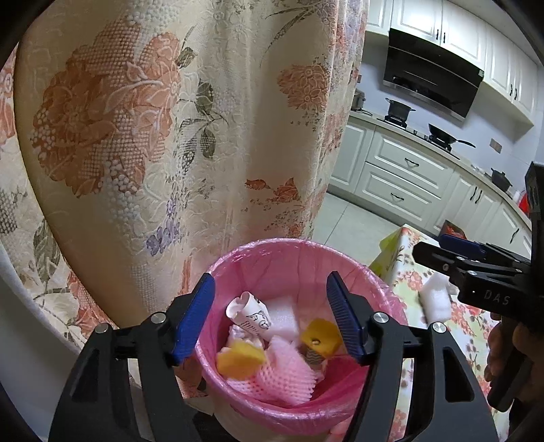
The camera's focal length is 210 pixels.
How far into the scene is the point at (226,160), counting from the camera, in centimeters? 21.4 cm
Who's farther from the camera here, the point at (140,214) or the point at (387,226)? the point at (387,226)
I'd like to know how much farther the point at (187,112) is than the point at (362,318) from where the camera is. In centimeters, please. 6.1 cm
